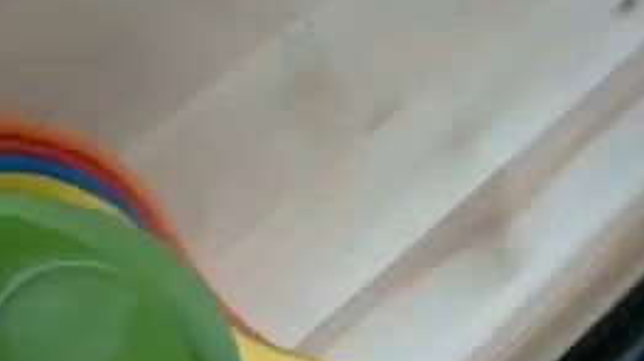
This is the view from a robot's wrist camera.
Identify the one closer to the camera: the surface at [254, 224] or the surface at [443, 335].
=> the surface at [254, 224]
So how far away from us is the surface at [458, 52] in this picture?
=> 26.8 centimetres
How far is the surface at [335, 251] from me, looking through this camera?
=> 25.4 centimetres
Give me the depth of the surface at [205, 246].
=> 22.3 centimetres
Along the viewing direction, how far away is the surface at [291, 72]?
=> 23.0 centimetres
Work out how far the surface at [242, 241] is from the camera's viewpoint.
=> 23.1 centimetres
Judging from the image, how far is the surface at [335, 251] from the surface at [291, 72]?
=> 5.9 centimetres
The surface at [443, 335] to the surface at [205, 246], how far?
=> 10.9 centimetres
